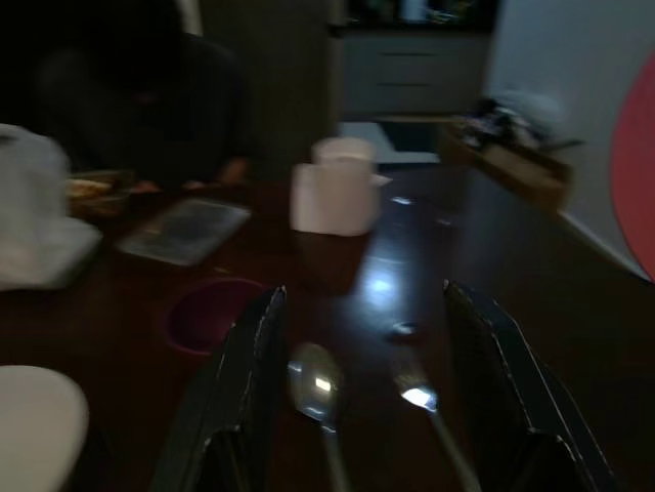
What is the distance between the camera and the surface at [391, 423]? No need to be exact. 13 inches
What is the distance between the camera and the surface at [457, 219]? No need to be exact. 25 inches
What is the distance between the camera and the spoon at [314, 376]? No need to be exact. 14 inches
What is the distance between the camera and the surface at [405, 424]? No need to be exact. 13 inches
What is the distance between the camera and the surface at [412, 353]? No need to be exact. 16 inches
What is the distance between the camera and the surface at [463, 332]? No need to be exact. 4 inches
